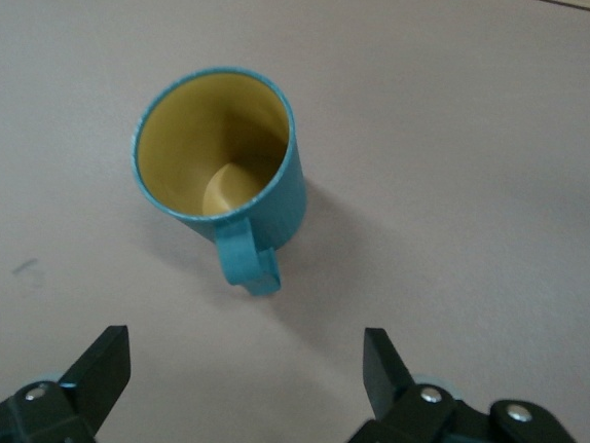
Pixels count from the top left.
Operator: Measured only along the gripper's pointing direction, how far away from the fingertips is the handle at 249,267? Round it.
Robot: 2 centimeters
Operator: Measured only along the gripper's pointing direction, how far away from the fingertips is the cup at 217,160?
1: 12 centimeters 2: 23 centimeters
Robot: 1
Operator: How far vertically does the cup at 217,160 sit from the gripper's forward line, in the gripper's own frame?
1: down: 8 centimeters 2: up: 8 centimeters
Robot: 2
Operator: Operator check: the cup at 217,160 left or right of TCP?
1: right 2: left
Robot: 2
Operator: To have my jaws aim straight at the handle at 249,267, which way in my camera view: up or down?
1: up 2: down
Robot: 1
